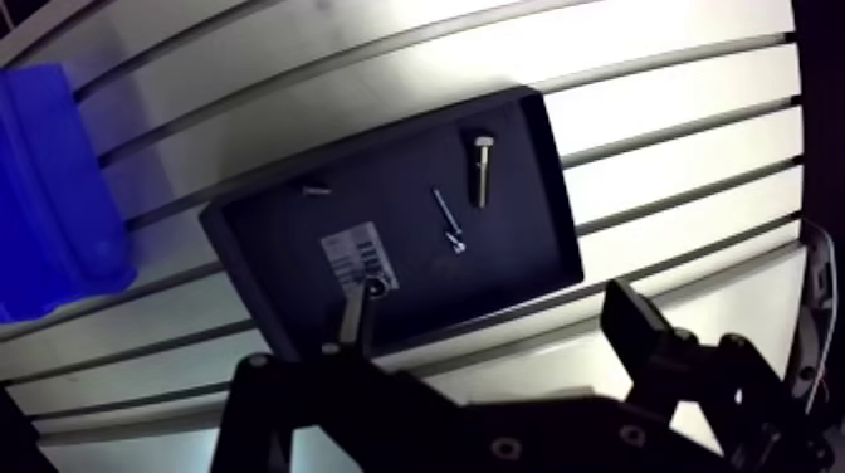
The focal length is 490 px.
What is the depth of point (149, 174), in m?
0.289
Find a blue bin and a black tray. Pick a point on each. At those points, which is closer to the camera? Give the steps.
Blue bin: pixel (66, 264), depth ~ 23.1 cm
Black tray: pixel (380, 167), depth ~ 28.5 cm
Compare the depths: 23.1 < 28.5
Closer to the camera: blue bin
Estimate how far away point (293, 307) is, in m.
0.321
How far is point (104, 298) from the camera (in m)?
0.330
